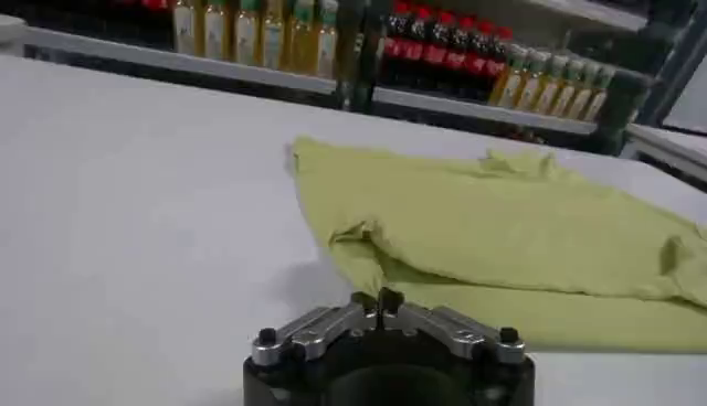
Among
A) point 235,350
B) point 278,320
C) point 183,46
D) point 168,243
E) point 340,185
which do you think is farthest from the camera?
point 183,46

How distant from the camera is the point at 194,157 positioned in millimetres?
358

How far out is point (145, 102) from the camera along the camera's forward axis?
44.7cm

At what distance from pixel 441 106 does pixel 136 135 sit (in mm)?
953

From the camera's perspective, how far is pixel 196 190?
1.017 ft

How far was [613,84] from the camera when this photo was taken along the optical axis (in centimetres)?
128.0

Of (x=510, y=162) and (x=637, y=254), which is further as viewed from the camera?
(x=510, y=162)

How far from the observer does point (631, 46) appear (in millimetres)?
1256

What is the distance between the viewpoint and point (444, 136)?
23.69 inches

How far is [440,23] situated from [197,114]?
872 mm

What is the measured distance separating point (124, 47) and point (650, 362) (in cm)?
110.3

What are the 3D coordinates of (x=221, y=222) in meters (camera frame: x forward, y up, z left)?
(0.281, -0.011, 0.103)

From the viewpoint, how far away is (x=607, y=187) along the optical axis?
55.9cm

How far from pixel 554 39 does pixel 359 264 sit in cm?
165.3

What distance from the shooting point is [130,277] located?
21.7 cm

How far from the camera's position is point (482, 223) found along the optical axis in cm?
37.3

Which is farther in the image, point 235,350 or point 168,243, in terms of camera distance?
point 168,243

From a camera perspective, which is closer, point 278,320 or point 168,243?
point 278,320

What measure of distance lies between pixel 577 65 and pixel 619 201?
919 millimetres

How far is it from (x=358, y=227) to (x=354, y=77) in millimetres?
752

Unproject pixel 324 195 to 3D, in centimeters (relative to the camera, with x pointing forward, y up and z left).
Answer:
(35.2, 1.1, 2.9)

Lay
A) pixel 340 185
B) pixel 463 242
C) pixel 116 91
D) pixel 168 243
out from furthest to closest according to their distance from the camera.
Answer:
1. pixel 116 91
2. pixel 340 185
3. pixel 463 242
4. pixel 168 243

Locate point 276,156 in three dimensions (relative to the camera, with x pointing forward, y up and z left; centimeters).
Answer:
(40.1, 5.7, 8.5)
